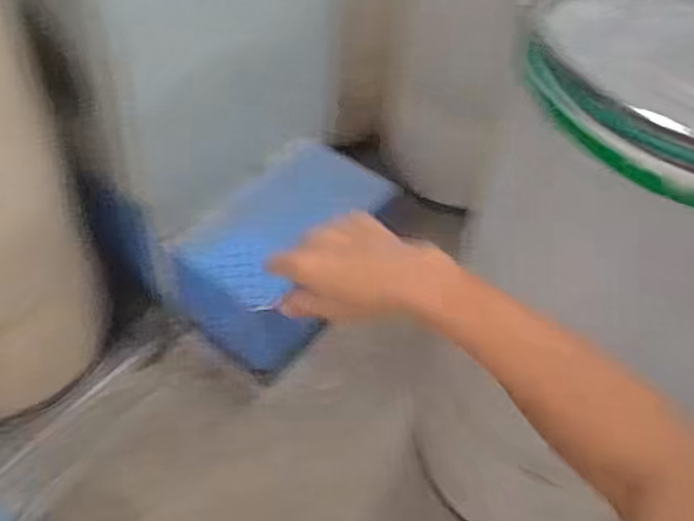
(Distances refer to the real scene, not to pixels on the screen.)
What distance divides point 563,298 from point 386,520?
2.037 feet

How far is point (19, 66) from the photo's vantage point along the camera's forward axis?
121.9cm

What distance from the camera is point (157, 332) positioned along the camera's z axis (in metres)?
1.597

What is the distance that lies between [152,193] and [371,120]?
763 mm

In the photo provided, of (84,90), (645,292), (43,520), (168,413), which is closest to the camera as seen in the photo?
(645,292)

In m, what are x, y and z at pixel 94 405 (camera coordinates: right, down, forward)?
(-0.575, 0.324, 1.542)

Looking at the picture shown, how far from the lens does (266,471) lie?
4.860 feet

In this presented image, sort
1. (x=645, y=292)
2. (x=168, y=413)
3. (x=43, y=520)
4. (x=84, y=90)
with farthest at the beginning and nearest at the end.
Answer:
(x=168, y=413) → (x=43, y=520) → (x=84, y=90) → (x=645, y=292)

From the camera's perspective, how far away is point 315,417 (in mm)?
1514

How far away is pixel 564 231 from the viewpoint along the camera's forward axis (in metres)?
1.041

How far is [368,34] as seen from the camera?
6.137 ft

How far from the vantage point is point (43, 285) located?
4.741ft

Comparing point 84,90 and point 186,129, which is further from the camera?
point 186,129

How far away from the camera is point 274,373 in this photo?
5.044ft

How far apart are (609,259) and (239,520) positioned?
36.20 inches

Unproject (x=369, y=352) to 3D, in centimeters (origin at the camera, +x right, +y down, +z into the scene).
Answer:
(4.8, 19.6, 148.0)

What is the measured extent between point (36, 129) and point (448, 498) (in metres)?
1.109

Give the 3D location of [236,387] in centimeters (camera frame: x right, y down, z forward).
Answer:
(-25.5, 28.6, 155.5)

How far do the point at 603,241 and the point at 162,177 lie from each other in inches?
37.67

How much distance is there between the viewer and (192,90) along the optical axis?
4.815 ft

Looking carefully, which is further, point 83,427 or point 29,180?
point 83,427

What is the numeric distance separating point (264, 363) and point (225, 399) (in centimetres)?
12.4
